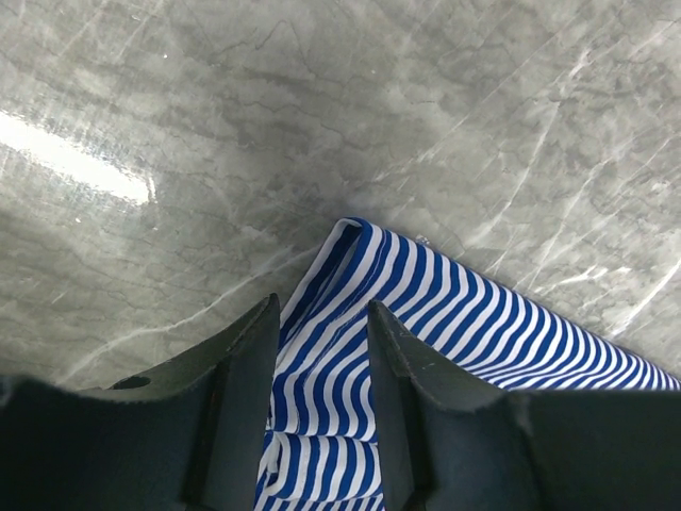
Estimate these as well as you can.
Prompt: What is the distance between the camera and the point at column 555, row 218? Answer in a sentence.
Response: The depth is 18.5 cm.

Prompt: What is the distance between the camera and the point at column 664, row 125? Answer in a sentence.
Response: The depth is 17.6 cm.

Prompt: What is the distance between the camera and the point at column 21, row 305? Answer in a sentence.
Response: The depth is 14.4 cm.

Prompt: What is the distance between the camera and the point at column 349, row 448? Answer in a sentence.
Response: The depth is 18.1 cm.

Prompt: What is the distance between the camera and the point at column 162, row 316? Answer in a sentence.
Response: The depth is 16.0 cm.

